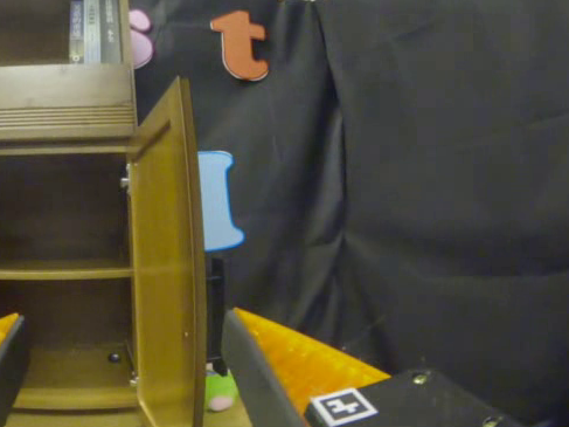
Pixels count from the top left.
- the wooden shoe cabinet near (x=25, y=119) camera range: 18 in.
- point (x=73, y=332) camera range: 31 in.
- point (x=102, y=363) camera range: 28 in.
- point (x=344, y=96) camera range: 51 in.
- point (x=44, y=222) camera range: 31 in.
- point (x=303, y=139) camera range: 50 in.
